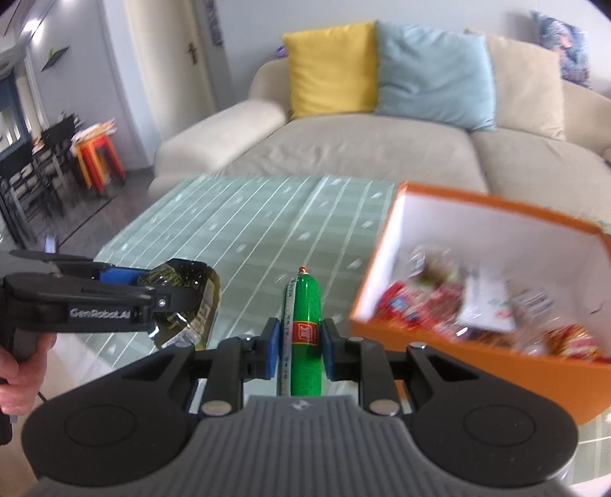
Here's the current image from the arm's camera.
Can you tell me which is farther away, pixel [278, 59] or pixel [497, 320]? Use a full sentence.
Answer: Looking at pixel [278, 59] and pixel [497, 320], the one further back is pixel [278, 59].
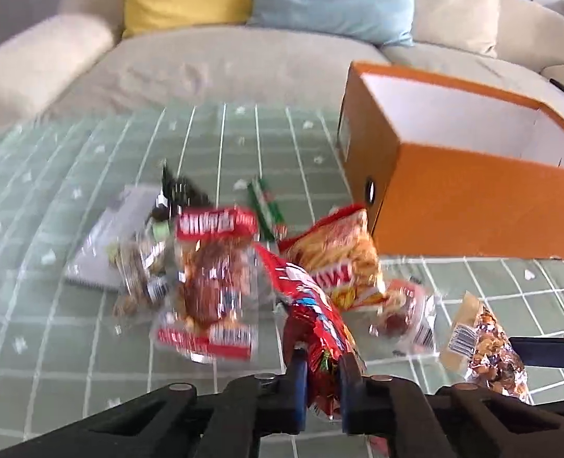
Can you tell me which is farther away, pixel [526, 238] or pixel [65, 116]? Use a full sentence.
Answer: Looking at pixel [526, 238] and pixel [65, 116], the one further back is pixel [65, 116].
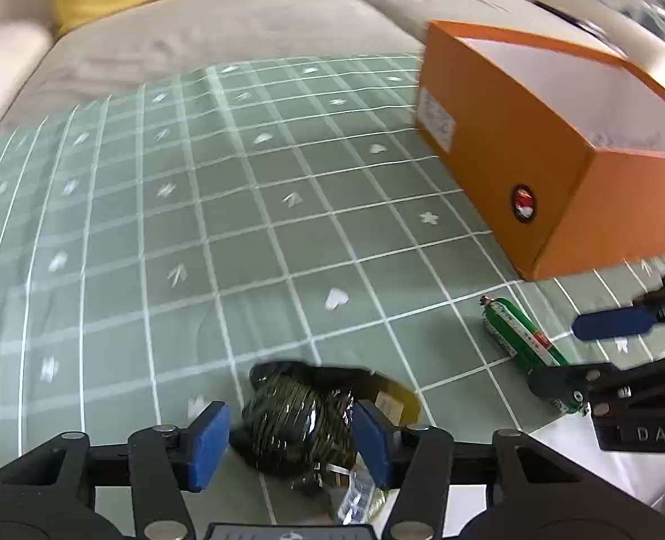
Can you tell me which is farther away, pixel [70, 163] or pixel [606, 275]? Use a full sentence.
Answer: Looking at pixel [70, 163] and pixel [606, 275], the one further back is pixel [70, 163].
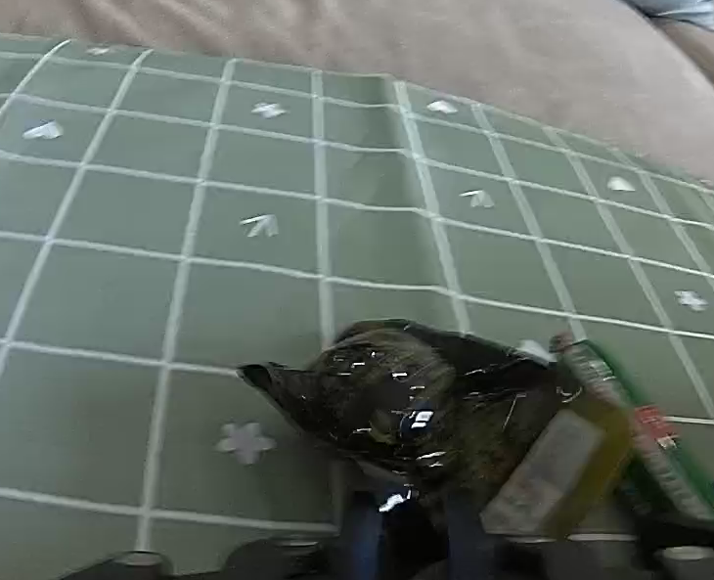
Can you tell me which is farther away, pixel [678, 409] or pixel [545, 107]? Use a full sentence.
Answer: Looking at pixel [678, 409] and pixel [545, 107], the one further back is pixel [545, 107].
